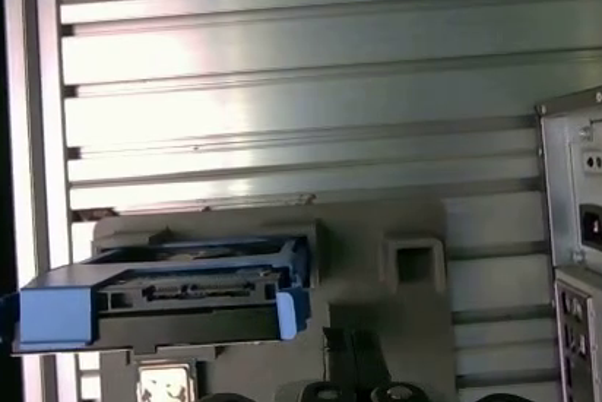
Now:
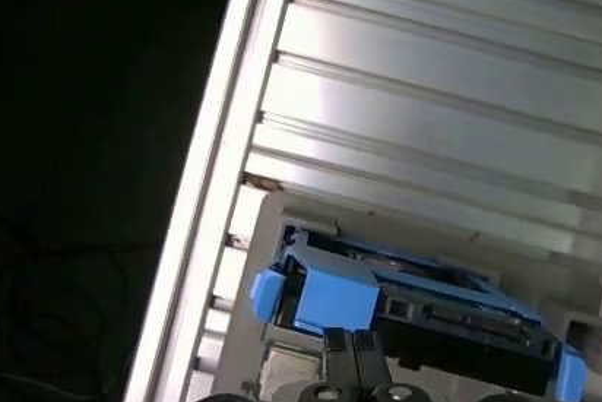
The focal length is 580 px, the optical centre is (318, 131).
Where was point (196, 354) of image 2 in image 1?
[81, 396]
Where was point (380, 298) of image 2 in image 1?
[96, 297]
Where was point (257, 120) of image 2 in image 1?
[71, 157]
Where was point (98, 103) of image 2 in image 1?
hidden
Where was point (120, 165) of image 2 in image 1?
hidden
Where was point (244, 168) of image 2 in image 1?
[71, 207]
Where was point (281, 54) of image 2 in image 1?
[75, 88]
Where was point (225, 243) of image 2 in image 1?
hidden
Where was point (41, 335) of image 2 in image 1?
out of view
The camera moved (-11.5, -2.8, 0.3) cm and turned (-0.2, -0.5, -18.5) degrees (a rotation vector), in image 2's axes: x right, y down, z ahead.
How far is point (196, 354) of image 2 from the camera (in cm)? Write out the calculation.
Same point in image 1: (81, 396)
Lens distortion: small
Corrected for the turn = (81, 396) rotated by (0.2, 0.5, 18.5) degrees = (16, 305)
Disparity in x = 16 − 196 = -180 px
Pixels from centre = 16 − 318 = -302 px
Depth = (focal length × move right − pixels from centre × move ahead) / disparity = (580 × (-11.5) − (-302) × 0.3) / (-180) = (-6670 − (-90.6)) / (-180) = -6579.4 / (-180) = 36.6 cm
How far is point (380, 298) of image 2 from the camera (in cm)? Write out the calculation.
Same point in image 1: (96, 297)
Lens distortion: small
Corrected for the turn = (96, 297) rotated by (0.2, 0.5, 18.5) degrees = (61, 216)
Disparity in x = 61 − 380 = -319 px
Pixels from centre = 61 − 318 = -257 px
Depth = (focal length × move right − pixels from centre × move ahead) / disparity = (580 × (-11.5) − (-257) × 0.3) / (-319) = (-6670 − (-77.1)) / (-319) = -6592.9 / (-319) = 20.7 cm
